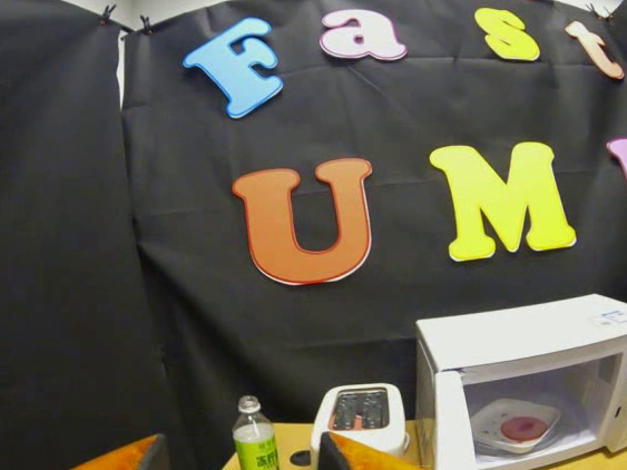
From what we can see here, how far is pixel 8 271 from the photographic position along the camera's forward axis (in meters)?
0.425

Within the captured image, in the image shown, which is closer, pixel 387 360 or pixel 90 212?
pixel 90 212

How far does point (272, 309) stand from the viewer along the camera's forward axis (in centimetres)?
70.3

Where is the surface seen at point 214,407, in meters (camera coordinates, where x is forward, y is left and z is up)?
(0.690, 0.214, -0.438)

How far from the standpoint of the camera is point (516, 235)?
689 mm

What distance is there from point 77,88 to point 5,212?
38.0 cm

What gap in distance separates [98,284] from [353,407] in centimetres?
52.2

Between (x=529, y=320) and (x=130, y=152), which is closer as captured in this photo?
(x=529, y=320)

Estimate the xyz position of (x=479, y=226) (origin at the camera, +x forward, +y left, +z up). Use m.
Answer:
(0.700, -0.353, 0.030)

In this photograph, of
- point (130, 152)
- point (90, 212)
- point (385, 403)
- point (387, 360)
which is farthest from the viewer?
point (130, 152)

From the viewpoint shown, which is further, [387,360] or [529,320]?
[387,360]

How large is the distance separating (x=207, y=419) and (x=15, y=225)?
630mm

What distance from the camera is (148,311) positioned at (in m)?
0.676

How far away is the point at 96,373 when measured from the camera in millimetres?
525

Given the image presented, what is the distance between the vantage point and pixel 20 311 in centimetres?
42.9

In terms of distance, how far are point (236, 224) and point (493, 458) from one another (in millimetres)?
679

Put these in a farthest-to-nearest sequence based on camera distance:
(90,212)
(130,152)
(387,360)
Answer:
(130,152), (387,360), (90,212)

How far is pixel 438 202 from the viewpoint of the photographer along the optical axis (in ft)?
2.342

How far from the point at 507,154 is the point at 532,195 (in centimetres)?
11.7

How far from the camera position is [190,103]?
783 millimetres

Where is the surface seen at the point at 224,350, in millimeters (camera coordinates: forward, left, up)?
(705, 187, -279)

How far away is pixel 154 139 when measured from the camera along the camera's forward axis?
77.3cm

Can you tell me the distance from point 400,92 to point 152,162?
603mm
